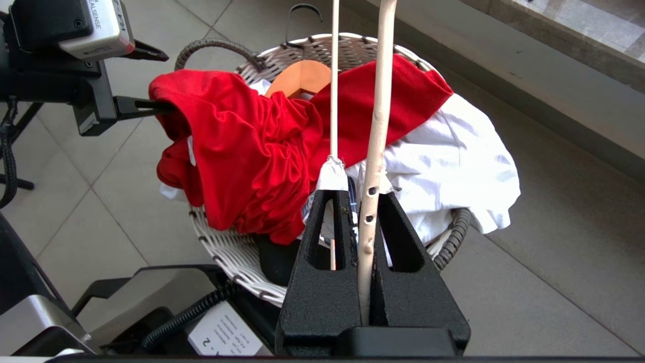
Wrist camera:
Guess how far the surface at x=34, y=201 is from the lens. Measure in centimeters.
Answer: 108.1 cm
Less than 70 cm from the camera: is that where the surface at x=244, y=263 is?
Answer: Yep
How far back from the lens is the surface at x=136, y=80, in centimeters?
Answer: 100.5 cm
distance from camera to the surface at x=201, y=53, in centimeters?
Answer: 92.7 cm
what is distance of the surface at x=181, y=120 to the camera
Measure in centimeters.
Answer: 35.9 cm
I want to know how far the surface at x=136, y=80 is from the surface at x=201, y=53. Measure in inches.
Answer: 9.8 in
